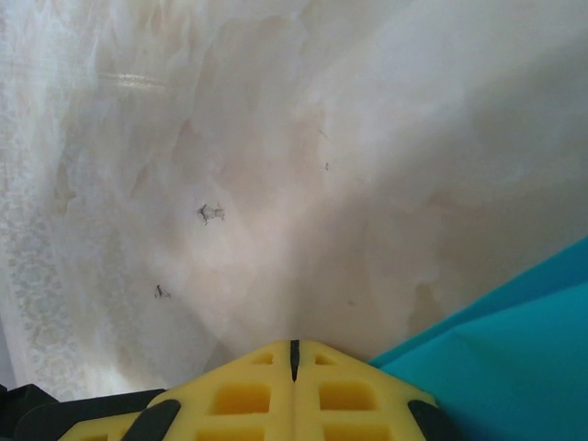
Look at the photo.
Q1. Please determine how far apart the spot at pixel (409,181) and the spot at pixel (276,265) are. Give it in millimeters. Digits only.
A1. 45

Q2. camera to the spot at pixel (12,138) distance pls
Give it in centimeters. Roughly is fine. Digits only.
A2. 31

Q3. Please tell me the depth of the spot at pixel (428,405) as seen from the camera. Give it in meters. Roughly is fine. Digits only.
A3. 0.06

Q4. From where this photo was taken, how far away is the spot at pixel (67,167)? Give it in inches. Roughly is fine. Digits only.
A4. 8

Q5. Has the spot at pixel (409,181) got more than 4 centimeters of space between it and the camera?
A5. yes

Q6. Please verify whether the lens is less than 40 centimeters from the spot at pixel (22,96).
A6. yes

